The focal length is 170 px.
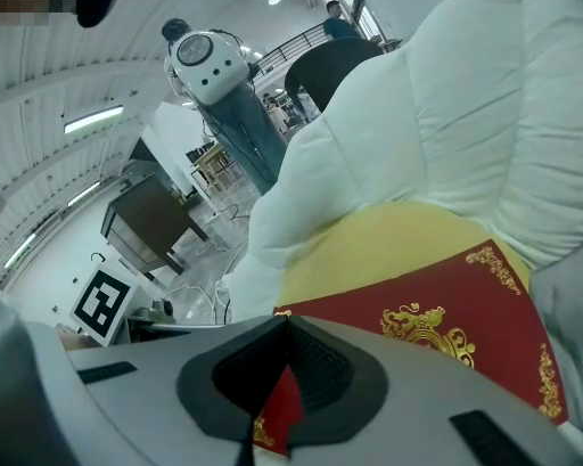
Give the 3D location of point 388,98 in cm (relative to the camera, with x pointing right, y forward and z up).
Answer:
(18.6, 25.0, 25.4)

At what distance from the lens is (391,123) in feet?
0.87

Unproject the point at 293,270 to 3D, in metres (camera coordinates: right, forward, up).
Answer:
(0.003, 0.339, -0.075)

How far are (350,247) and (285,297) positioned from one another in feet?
0.48

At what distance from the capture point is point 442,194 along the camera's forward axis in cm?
23.1

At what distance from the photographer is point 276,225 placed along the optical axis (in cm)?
39.9

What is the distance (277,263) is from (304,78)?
80.1 cm

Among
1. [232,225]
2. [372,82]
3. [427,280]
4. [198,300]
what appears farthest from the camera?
[232,225]

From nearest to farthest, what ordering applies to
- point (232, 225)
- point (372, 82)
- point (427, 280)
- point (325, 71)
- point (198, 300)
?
1. point (427, 280)
2. point (372, 82)
3. point (325, 71)
4. point (198, 300)
5. point (232, 225)

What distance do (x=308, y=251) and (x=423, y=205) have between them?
0.766 feet

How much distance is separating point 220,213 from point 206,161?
1.11 metres

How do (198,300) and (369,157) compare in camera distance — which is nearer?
(369,157)

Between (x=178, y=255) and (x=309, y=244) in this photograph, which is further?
(x=178, y=255)

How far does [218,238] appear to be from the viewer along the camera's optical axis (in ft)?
4.62

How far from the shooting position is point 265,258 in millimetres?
392

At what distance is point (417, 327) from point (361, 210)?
0.27 meters

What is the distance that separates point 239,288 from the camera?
0.39 meters

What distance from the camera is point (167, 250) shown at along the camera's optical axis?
120.5 centimetres

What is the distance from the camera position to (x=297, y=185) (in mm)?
392

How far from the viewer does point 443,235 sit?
0.648 feet

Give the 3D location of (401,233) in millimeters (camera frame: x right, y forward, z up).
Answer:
(174, 246, -1)

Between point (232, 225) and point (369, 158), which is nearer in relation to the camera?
point (369, 158)

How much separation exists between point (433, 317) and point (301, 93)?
1.02 m
